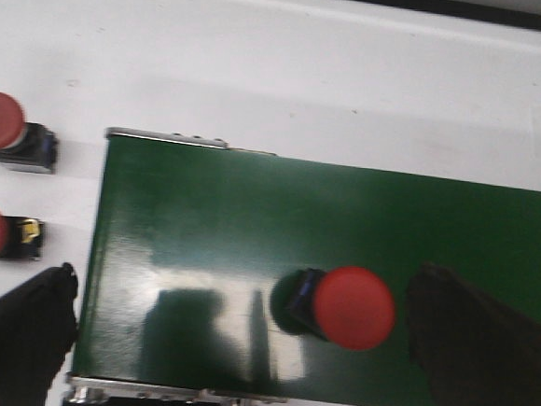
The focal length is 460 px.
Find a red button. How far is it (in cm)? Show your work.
Location: (353, 303)
Endpoints: (313, 308), (395, 308)
Span in the image = 395 - 313 = 82 px
Physical span ≈ 3.8 cm
Distance from the camera = focal length · physical span / span in the image = 460 · 3.8 / 82 = 21.3 cm
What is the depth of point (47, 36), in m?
0.38
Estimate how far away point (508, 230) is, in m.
0.30
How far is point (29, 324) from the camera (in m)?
0.08
